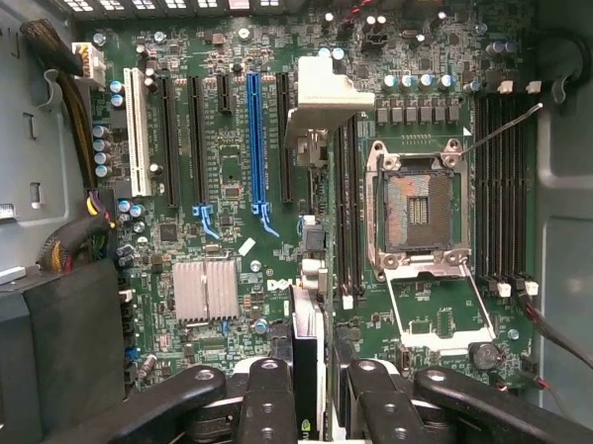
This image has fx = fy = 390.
(1) Check: the CPU socket at (417, 208) nearer than 10 centimeters to camera?
Solution: no
(2) Estimate the distance that separates the spot at (514, 434) and the CPU socket at (417, 208). Give it in cm.
Solution: 21.1 centimeters
(3) i need the depth for the spot at (34, 414)
Give it in cm.
Solution: 16.8 centimeters
(4) I'm trying to figure out if the spot at (70, 46) or the spot at (491, 376) is closer to the camera. Which?
Solution: the spot at (70, 46)
(5) At what distance from the camera does the spot at (514, 434) appear in cm?
Solution: 8.9 centimeters
(6) Give the depth of the spot at (477, 22) relative to the camera. Give it in cm.
Solution: 28.2 centimeters
(7) From the camera, how far is the spot at (244, 141) in cm?
Solution: 27.8 centimeters
